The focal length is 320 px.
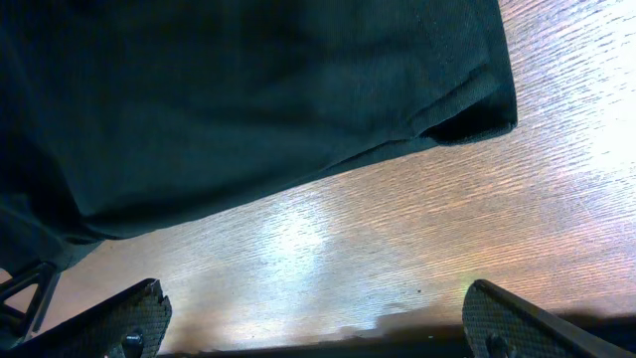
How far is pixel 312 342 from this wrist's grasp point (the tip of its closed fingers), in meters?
0.302

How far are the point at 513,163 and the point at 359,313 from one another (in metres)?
0.193

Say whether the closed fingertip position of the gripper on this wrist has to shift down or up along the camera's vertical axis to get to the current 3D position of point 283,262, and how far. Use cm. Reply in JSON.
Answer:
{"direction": "down", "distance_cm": 3.8}

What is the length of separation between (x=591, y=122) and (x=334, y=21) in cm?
12.8

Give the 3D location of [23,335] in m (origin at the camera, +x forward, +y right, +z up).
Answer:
(0.328, -0.299, -0.161)

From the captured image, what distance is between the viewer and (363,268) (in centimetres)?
25.5

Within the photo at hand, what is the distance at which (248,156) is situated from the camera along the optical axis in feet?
0.697

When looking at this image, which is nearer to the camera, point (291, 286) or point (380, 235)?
point (380, 235)

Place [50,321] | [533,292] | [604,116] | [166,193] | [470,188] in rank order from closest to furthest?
1. [604,116]
2. [470,188]
3. [533,292]
4. [166,193]
5. [50,321]

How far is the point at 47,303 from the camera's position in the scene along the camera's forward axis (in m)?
0.363

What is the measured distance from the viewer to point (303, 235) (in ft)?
0.819

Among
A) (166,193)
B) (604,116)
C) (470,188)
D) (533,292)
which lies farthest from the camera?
(166,193)

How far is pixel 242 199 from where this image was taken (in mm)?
233

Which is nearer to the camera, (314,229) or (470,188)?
(470,188)

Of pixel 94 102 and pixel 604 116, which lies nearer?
pixel 604 116

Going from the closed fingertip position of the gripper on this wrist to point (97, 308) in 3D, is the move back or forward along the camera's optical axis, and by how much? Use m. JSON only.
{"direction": "back", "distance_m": 0.024}

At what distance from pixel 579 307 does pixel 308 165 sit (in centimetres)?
20.9

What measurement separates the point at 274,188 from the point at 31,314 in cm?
33.7

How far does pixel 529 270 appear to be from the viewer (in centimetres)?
21.0

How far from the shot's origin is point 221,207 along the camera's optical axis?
0.244 metres

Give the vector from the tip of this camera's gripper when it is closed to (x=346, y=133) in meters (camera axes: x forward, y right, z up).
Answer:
(0.085, 0.018, 0.059)

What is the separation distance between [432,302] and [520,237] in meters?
0.094

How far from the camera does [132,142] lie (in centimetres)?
23.6

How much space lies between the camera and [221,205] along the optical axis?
24.4 centimetres

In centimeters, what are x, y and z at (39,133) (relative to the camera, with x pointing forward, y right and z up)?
(25.5, -22.1, 3.5)

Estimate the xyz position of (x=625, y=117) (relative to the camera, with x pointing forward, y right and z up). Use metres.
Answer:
(0.142, 0.138, 0.027)

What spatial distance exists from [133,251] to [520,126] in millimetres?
360
